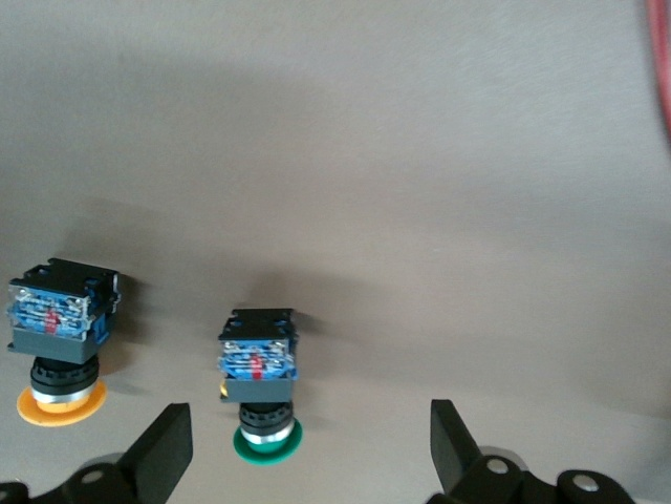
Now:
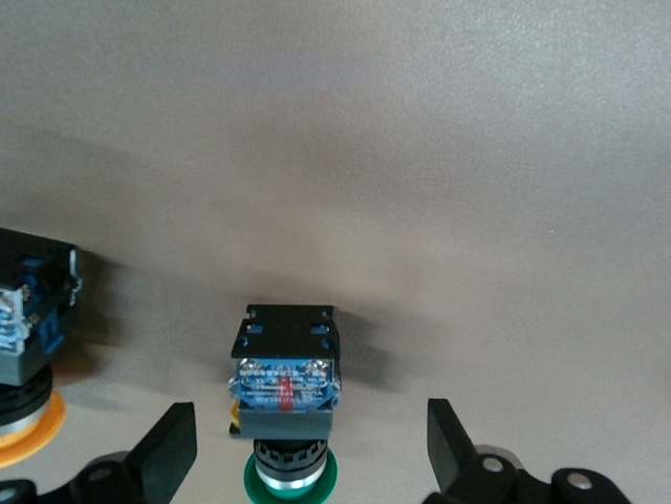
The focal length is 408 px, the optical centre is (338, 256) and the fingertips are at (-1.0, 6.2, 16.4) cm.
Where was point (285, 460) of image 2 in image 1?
[259, 419]
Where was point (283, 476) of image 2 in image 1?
[259, 431]
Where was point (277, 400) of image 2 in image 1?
[250, 371]
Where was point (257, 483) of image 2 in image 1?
[242, 442]
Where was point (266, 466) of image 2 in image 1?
[247, 425]
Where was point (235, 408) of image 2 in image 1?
[223, 380]
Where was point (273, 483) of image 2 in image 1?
[252, 438]
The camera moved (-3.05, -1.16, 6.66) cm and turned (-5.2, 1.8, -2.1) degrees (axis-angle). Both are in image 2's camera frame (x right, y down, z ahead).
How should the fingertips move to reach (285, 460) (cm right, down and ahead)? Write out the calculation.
Match in image 1: (259, 419)
Lens distortion: small
Corrected for the turn = (259, 419) rotated by (5.2, -1.8, 2.1) degrees = (243, 375)
Parallax in y = 375 - 460 = -85 px
Pixels from centre = 375 - 256 = 119 px
Depth = (focal length * move down - pixels from centre * move ahead) / parallax = (408 * (-1.16) - 119 * 6.66) / (-85) = (-473.28 - 792.54) / (-85) = -1265.82 / (-85) = 14.9 cm
Right of the camera = (x - centre x) * depth / focal length = (285 - 338) * 14.9 / 408 = -1.9 cm
Down from the camera = (y - centre y) * depth / focal length = (460 - 256) * 14.9 / 408 = 7.5 cm
From the fingertips = (right, down, depth) - fingertips = (-1.9, 7.5, 14.9) - (-1.0, 6.2, 16.4) = (-0.9, 1.3, -1.5) cm
Would closing now pinch that exact spot? maybe
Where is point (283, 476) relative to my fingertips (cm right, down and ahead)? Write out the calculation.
Match in image 1: (259, 431)
Lens distortion: small
Corrected for the turn = (259, 431) rotated by (5.2, -1.8, 2.1) degrees = (243, 387)
Parallax in y = 387 - 476 = -89 px
Pixels from centre = 387 - 256 = 131 px
Depth = (focal length * move down - pixels from centre * move ahead) / parallax = (408 * (-1.16) - 131 * 6.66) / (-89) = (-473.28 - 872.46) / (-89) = -1345.74 / (-89) = 15.1 cm
Right of the camera = (x - centre x) * depth / focal length = (283 - 338) * 15.1 / 408 = -2.0 cm
Down from the camera = (y - centre y) * depth / focal length = (476 - 256) * 15.1 / 408 = 8.1 cm
From the fingertips = (right, down, depth) - fingertips = (-2.0, 8.1, 15.1) - (-1.0, 6.2, 16.4) = (-1.0, 1.9, -1.3) cm
Would closing now pinch that exact spot? no
